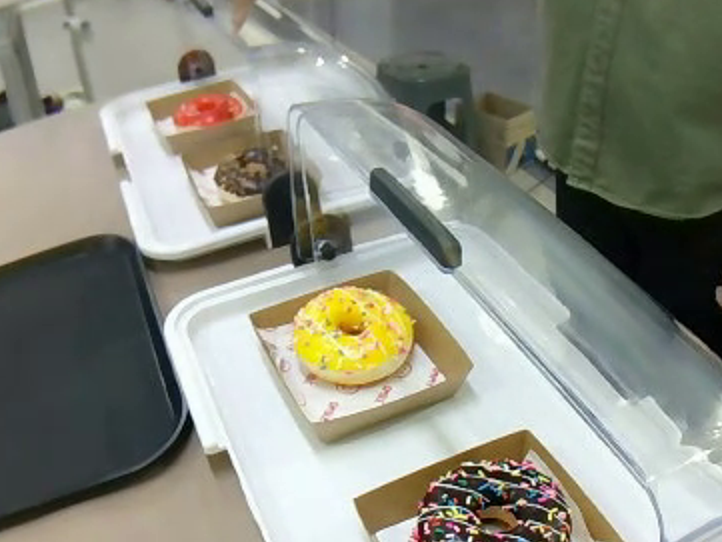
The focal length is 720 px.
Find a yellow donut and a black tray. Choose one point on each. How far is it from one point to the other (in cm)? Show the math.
Yellow donut: pixel (353, 333), depth ~ 56.9 cm
Black tray: pixel (37, 393), depth ~ 56.8 cm
Offset in the image plane ~ 27.7 cm
Depth offset = 56.9 - 56.8 = 0.1 cm
Straight-line distance = sqrt(offset in the image plane**2 + depth offset**2) = sqrt(27.7**2 + 0.1**2) = 27.7 cm
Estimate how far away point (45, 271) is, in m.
0.702
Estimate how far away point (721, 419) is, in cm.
30.2
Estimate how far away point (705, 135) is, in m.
0.562
